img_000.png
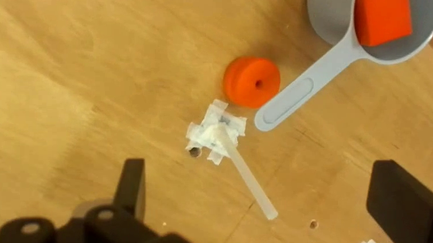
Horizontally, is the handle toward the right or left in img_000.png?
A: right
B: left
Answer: A
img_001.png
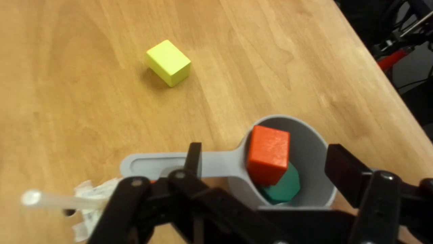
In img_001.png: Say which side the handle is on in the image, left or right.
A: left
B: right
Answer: A
